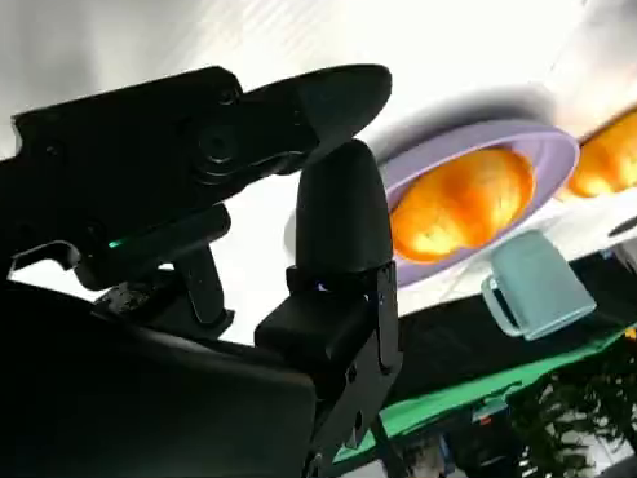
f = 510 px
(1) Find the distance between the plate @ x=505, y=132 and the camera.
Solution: 261 millimeters.
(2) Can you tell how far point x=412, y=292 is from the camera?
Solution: 554 millimeters.
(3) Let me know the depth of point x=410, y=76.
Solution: 231 millimeters.
